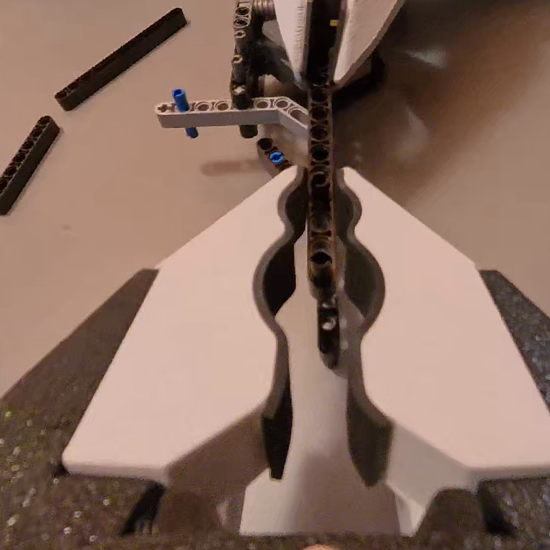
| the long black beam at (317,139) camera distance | 0.148 meters |
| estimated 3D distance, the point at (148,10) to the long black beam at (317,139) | 0.216 meters |
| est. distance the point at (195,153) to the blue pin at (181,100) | 0.045 meters |
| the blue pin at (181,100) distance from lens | 0.197 meters |
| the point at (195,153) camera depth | 0.242 meters |
